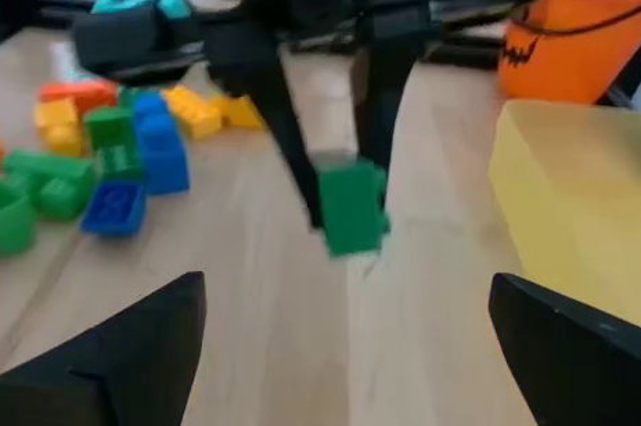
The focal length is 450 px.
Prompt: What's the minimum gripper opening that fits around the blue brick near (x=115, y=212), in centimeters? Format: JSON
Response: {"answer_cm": 3.6}

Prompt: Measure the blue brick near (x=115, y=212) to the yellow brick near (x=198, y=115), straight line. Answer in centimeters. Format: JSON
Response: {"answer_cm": 13.6}

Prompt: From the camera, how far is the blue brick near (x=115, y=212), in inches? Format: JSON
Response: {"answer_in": 11.9}

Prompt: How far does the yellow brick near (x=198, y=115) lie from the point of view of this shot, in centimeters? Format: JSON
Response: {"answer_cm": 40.1}

